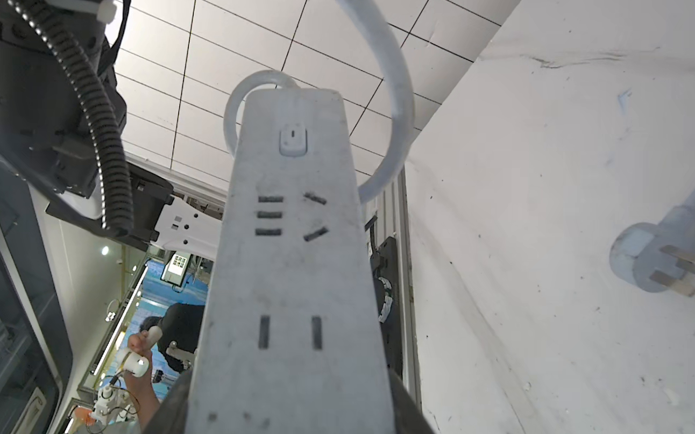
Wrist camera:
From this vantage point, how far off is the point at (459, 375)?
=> Roughly 0.385 m
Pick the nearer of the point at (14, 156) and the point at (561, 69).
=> The point at (14, 156)
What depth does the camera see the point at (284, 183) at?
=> Roughly 0.119 m
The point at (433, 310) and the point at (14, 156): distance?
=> Roughly 0.417 m
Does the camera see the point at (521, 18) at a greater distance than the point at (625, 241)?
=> Yes
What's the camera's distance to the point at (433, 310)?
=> Roughly 0.454 m
